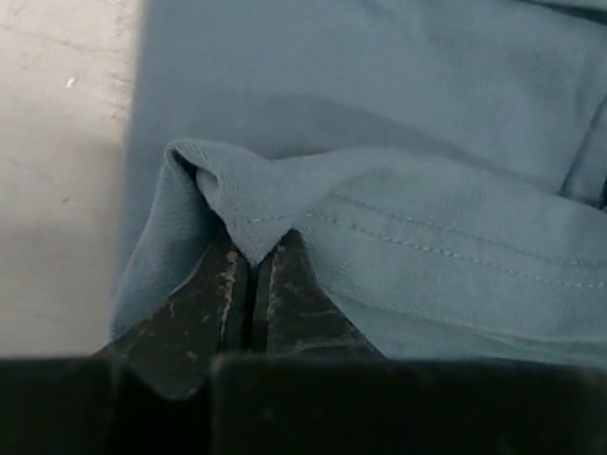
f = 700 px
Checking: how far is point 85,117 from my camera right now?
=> 17.9 centimetres
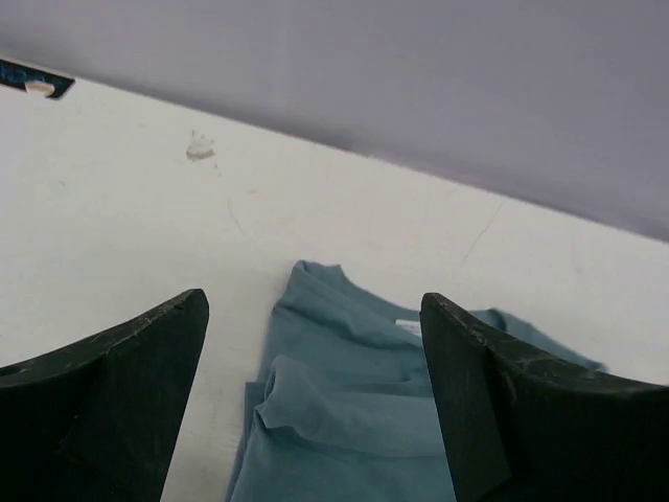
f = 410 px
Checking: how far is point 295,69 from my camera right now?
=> 37.0 centimetres
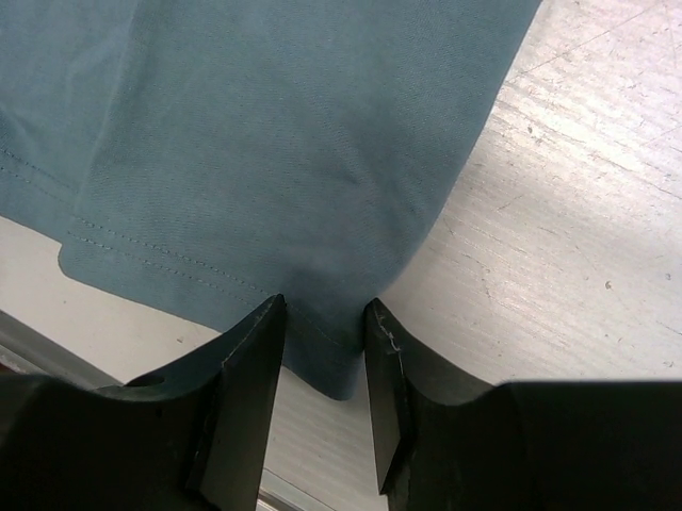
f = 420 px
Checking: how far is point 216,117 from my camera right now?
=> 14.1 centimetres
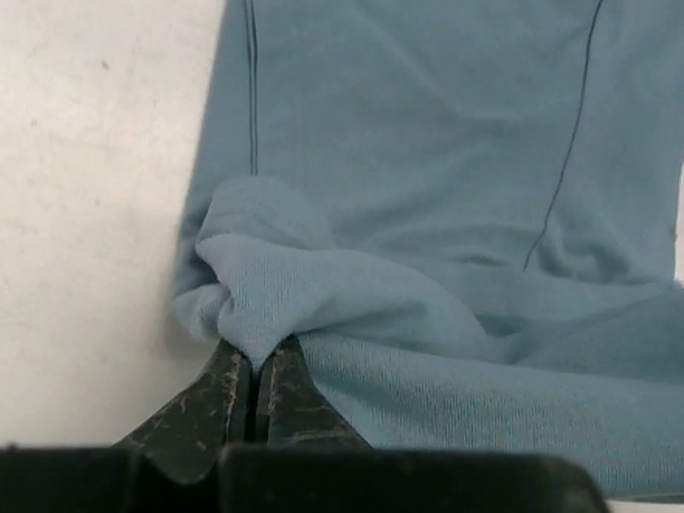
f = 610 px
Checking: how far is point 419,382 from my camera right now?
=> 15.7 centimetres
